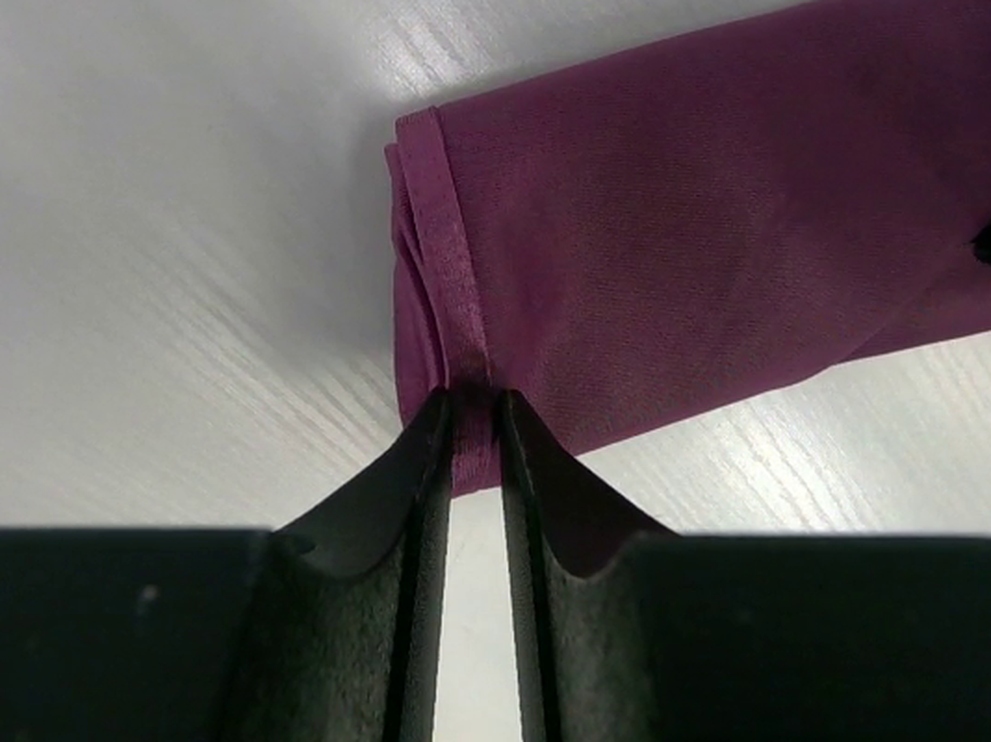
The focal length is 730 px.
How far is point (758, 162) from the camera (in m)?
0.148
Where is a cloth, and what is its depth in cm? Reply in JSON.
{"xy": [650, 234], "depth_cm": 15.0}
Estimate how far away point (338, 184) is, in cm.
14.7
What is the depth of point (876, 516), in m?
0.215
